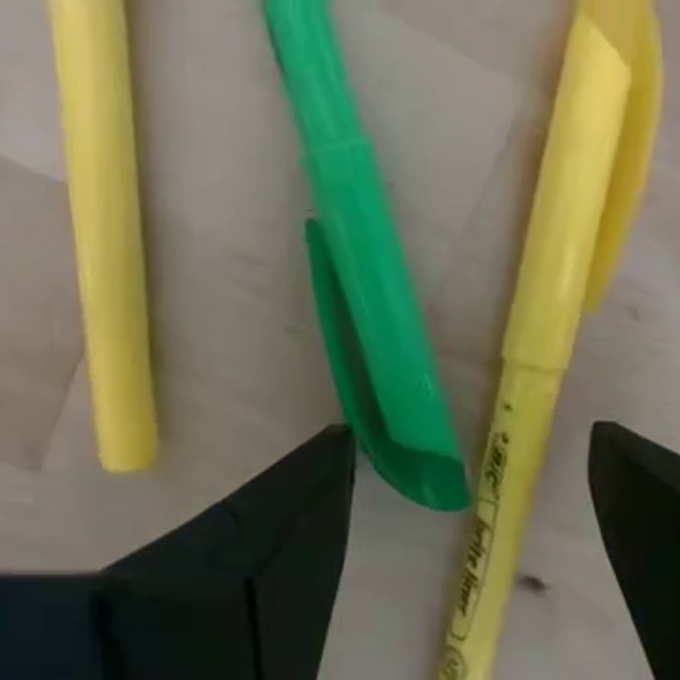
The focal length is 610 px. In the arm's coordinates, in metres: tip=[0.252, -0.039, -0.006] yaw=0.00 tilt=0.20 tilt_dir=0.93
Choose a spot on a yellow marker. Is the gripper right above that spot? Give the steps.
Yellow marker: at (527, 397)
Going straight down, the gripper lands at: (468, 446)
Error right in the image ≈ 0.010 m
Error up in the image ≈ 0.009 m
Image right, in the arm's axes = (cos(yaw), sin(yaw)) = (cos(0.00), sin(0.00)) = (1.000, 0.000)
Image up, in the arm's axes = (-sin(yaw), cos(yaw)) = (0.000, 1.000)
Move = error right × image right + error up × image up = 0.010 × (1.000, 0.000) + 0.009 × (0.000, 1.000) = (0.010, 0.009) m
Target = tip + move = (0.252, -0.039) + (0.010, 0.009) = (0.262, -0.030) m
Distance to move = √(0.010² + 0.009²) = 0.013 m
Lined up (within 0.02 m)? 0.013 < 0.02, so yes
